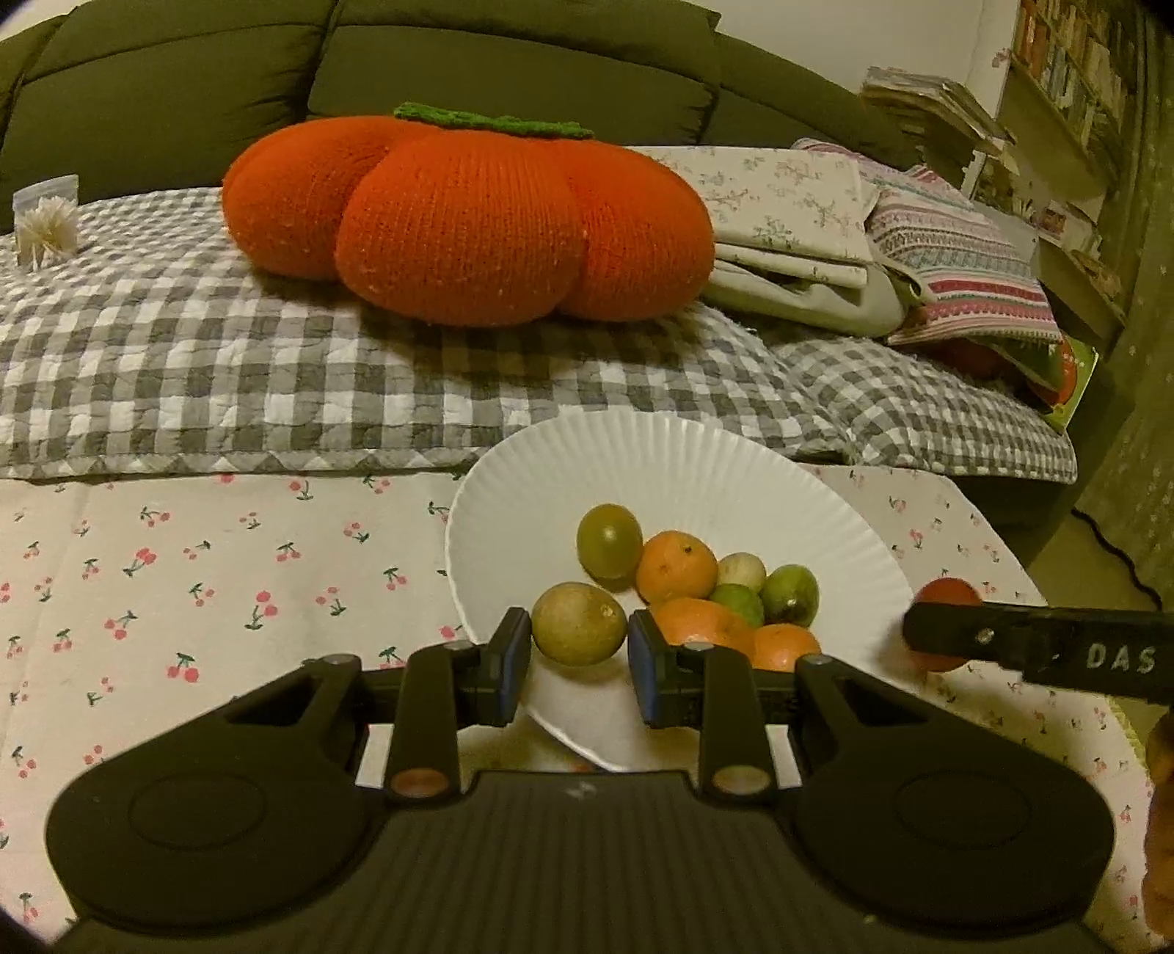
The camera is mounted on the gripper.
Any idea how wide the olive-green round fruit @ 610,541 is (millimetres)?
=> ~28mm
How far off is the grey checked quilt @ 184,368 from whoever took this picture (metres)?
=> ~0.224m
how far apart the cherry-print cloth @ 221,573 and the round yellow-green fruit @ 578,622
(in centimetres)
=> ~15.9cm
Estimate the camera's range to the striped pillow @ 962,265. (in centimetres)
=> ~48.6cm
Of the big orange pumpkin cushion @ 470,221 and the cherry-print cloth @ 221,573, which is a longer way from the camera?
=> The big orange pumpkin cushion
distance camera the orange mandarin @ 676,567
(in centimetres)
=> ~22.5cm
